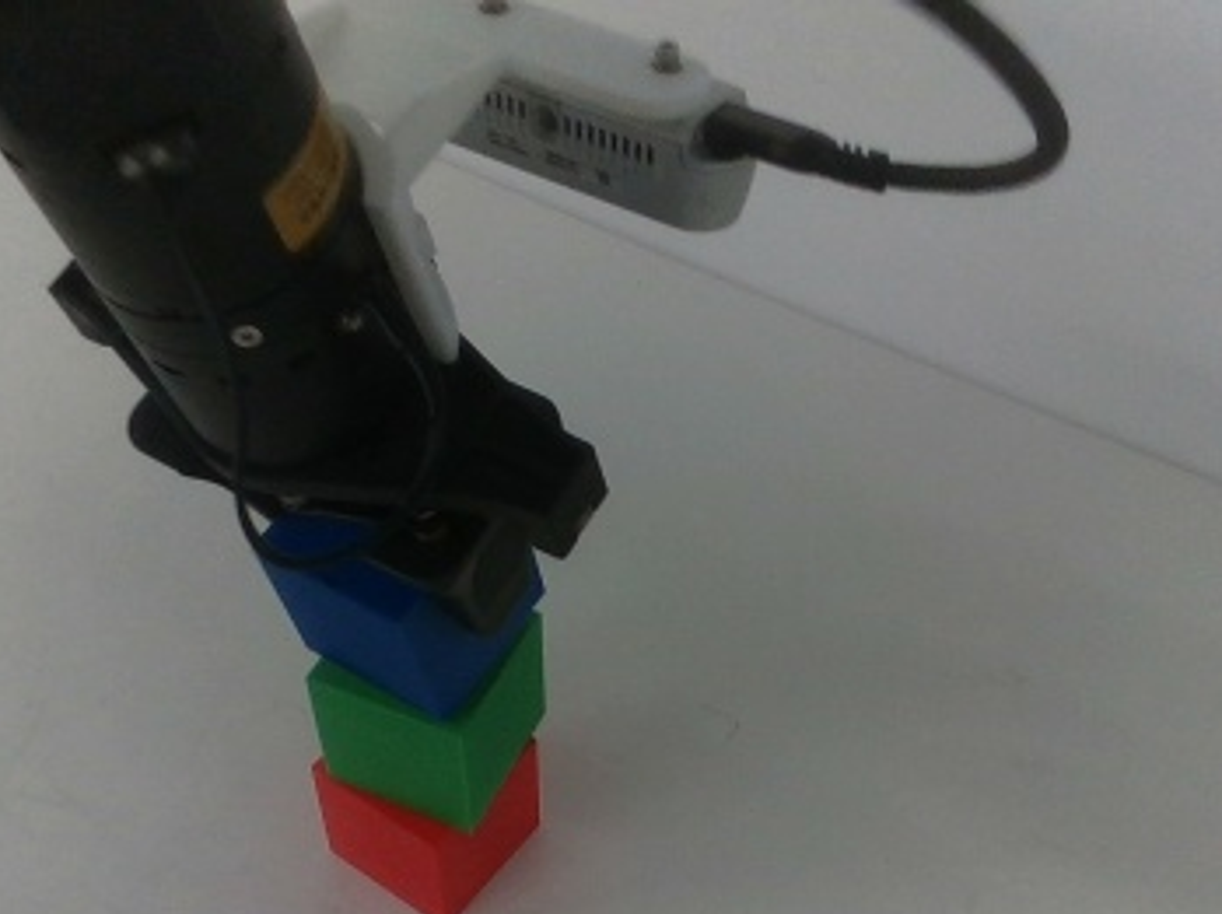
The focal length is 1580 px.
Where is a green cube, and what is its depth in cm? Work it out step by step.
Location: (428, 765)
Endpoints: (328, 762), (540, 716)
Size in pixels = sqrt((540 - 328)**2 + (762 - 716)**2) = 217 px
True size ~ 6.5 cm
Distance from the camera = focal length * true size / size in pixels = 1580 * 6.5 / 217 = 47.3 cm
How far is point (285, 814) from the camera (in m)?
0.53
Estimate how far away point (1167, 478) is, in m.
0.64
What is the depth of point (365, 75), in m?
0.29
